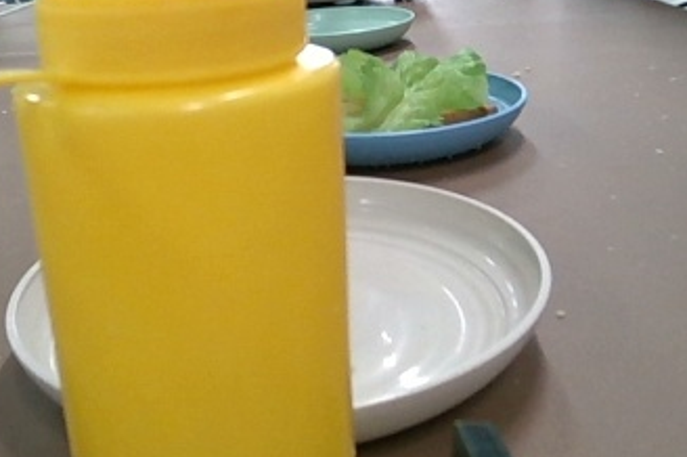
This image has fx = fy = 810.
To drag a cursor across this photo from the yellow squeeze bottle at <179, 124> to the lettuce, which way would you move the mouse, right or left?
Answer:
right
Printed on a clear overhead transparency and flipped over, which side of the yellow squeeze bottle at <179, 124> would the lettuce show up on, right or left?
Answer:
left
